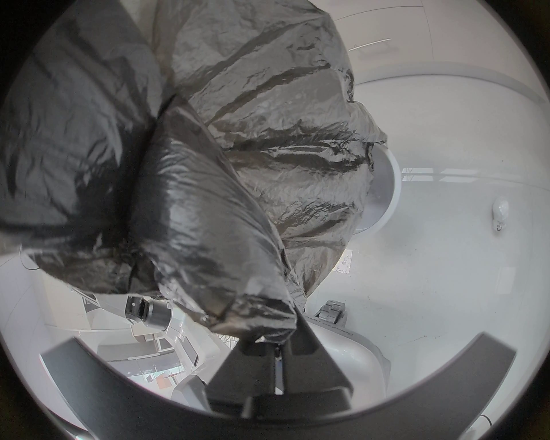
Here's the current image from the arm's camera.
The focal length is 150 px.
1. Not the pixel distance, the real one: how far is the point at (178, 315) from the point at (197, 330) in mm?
About 99 mm.
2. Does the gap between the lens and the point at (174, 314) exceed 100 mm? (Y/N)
Y.
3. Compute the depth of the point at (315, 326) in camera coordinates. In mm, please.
About 299 mm.
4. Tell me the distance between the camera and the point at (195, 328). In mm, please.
About 288 mm.
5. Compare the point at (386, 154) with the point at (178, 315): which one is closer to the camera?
The point at (386, 154).
